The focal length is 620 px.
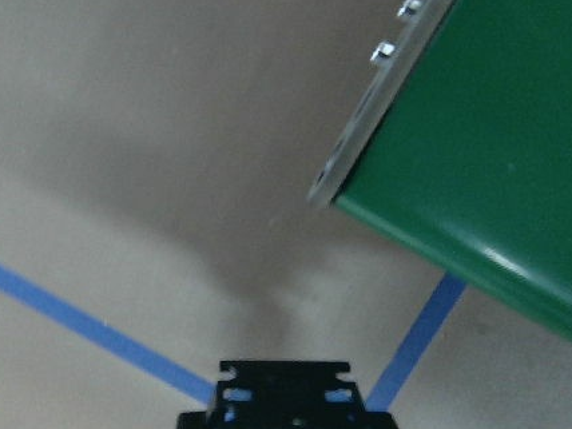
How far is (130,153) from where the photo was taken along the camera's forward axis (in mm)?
249

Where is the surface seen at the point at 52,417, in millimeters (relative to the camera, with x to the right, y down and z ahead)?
(-103, 90, 267)

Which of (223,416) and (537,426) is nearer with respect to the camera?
(223,416)

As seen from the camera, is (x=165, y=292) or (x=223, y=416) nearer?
(x=223, y=416)

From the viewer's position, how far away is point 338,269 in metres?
0.26

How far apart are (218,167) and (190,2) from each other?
65 millimetres

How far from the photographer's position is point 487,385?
10.43 inches

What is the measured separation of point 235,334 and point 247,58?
0.11 m

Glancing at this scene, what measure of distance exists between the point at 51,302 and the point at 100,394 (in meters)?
0.05

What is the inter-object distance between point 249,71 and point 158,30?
0.04 metres

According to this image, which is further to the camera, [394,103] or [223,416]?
[394,103]

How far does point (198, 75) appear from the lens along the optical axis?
24.4cm

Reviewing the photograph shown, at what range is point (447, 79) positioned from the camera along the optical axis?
0.567 ft

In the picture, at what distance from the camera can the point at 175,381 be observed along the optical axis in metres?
0.26

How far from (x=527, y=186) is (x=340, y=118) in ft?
0.29

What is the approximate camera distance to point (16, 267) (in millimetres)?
256

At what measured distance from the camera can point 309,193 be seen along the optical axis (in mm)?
250

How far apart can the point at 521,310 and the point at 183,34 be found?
0.16 meters

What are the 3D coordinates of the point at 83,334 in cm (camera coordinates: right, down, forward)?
(-8.7, 5.2, 26.1)

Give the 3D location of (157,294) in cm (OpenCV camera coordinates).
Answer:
(-5.5, 3.4, 25.8)

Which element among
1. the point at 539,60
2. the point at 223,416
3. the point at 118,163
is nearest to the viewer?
the point at 223,416

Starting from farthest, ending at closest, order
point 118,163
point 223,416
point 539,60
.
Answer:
point 118,163 → point 539,60 → point 223,416

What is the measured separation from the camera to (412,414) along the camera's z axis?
0.27 meters
